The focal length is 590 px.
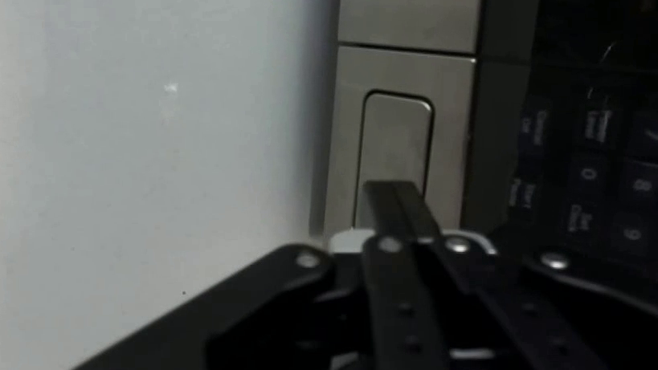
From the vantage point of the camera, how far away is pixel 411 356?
3.50 inches

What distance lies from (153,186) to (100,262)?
34 mm

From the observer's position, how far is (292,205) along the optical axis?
11.12 inches

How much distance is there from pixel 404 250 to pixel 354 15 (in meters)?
0.141

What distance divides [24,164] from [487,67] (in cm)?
15.9

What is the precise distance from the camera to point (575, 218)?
202 millimetres

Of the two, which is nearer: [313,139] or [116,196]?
[116,196]

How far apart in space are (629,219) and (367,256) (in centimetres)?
10.8

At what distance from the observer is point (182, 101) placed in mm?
222

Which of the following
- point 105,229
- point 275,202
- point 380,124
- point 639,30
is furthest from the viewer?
point 275,202

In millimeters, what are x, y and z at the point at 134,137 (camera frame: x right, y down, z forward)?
(-71, -17, 209)

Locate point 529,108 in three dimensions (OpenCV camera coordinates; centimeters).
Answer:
(6.7, -2.6, 20.5)

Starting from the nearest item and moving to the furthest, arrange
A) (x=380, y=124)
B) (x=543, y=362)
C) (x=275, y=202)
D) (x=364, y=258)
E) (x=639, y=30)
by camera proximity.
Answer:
1. (x=543, y=362)
2. (x=364, y=258)
3. (x=639, y=30)
4. (x=380, y=124)
5. (x=275, y=202)

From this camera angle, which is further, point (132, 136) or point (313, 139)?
point (313, 139)

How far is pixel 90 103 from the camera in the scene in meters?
0.192

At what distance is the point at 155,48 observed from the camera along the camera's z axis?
207 mm

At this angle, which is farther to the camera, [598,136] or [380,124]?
[380,124]

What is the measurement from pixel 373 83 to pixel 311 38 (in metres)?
0.046

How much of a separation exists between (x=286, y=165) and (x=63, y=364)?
12.4 centimetres

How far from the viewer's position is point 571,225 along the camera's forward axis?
0.665ft

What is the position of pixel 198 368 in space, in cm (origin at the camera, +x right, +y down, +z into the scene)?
(-2.0, 2.8, 9.1)

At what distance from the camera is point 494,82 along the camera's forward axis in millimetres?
210

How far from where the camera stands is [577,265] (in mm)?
123
